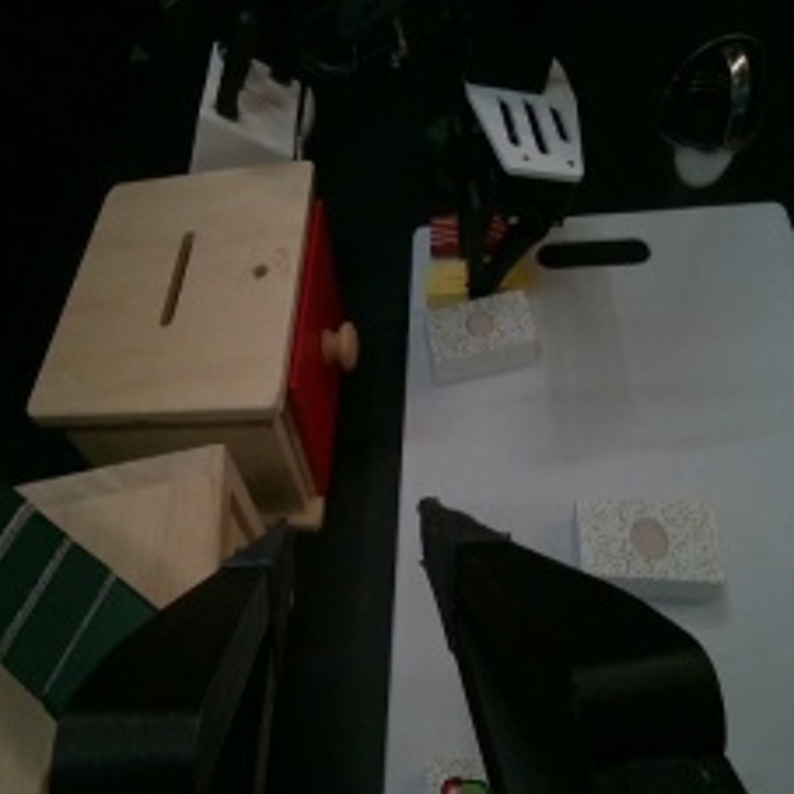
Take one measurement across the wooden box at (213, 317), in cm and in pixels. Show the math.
Actual size ≈ 17.1 cm
Edges: (78, 274), (351, 361)
Size in the image = √((351 - 78)² + (361 - 274)²) = 287 px
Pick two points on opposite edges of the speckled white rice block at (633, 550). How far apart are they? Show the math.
Actual size ≈ 6.7 cm
Edges: (582, 550), (718, 550)
Size in the image = 718 - 582 = 136 px
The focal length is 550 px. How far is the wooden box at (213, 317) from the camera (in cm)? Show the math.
Depth = focal length × actual size / size in the image = 550 × 17.1 / 287 = 32.8 cm
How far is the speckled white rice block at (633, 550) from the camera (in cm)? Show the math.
Depth = focal length × actual size / size in the image = 550 × 6.7 / 136 = 27.1 cm
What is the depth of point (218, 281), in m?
0.308
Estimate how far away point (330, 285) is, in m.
0.356
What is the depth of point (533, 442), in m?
0.345
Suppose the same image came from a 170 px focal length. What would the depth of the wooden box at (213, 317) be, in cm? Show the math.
Depth = focal length × actual size / size in the image = 170 × 17.1 / 287 = 10.1 cm
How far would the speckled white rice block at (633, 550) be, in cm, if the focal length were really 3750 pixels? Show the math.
Depth = focal length × actual size / size in the image = 3750 × 6.7 / 136 = 184.7 cm
